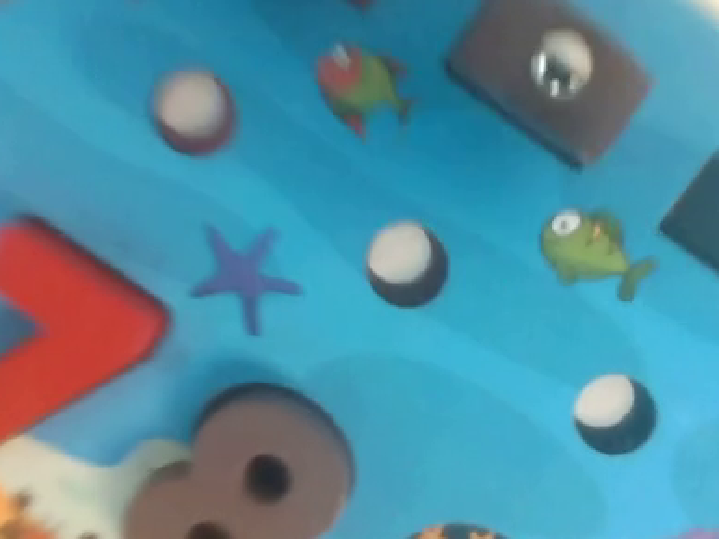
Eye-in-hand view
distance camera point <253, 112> around 18.4 centimetres
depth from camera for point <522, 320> around 18.5 centimetres
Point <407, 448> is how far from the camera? around 19.0 centimetres
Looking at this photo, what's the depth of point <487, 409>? around 18.8 centimetres
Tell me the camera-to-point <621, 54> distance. around 17.6 centimetres
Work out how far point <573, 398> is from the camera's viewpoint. around 18.5 centimetres
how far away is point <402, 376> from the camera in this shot around 18.9 centimetres
